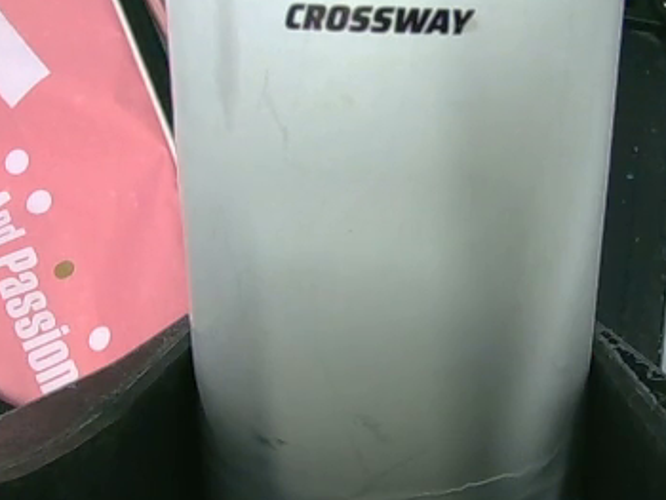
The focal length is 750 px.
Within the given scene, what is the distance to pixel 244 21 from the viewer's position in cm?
8.4

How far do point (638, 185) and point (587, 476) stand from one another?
0.263 metres

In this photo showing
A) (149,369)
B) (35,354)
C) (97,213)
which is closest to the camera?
(149,369)

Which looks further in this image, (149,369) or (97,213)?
(97,213)

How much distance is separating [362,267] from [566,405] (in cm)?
4.0

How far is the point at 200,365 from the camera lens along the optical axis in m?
0.109

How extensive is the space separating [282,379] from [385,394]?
0.53 inches

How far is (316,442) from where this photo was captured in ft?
0.318

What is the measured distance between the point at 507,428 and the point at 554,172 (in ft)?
0.114

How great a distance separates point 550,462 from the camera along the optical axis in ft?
0.343

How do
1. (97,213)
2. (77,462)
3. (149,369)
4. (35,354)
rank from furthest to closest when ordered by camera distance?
(97,213) > (35,354) > (149,369) > (77,462)

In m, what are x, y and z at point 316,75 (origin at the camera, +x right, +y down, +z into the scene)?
(-0.002, -0.019, 0.082)

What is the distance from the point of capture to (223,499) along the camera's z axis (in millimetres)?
112

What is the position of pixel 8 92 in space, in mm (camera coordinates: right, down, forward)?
(-150, -74, 369)

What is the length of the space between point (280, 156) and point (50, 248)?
11.08 inches

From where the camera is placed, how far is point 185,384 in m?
0.117

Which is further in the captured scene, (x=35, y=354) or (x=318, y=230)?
(x=35, y=354)

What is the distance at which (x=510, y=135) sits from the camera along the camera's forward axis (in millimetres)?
84

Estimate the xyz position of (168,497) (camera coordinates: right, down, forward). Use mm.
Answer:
(-23, 36, 111)

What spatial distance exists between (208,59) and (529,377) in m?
0.057

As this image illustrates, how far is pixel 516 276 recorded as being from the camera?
0.296ft

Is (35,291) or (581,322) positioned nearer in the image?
(581,322)

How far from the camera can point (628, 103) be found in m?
0.362
